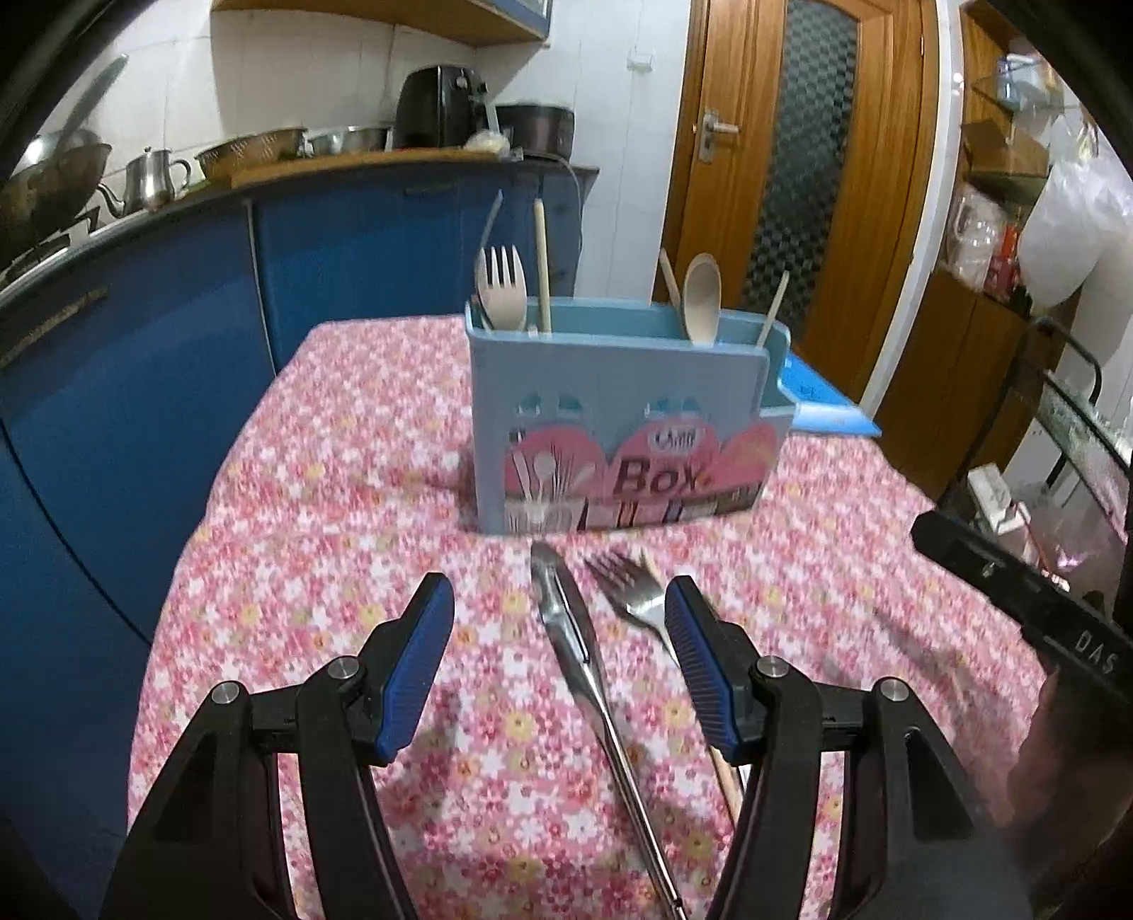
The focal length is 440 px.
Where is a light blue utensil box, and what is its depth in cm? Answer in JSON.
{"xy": [624, 418], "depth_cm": 19.9}
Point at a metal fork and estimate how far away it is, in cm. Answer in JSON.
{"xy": [631, 599], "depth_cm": 19.7}
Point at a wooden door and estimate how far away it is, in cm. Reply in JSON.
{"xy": [801, 163], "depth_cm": 93.8}
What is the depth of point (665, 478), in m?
0.23
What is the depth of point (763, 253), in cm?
115.9
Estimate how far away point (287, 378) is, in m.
0.34
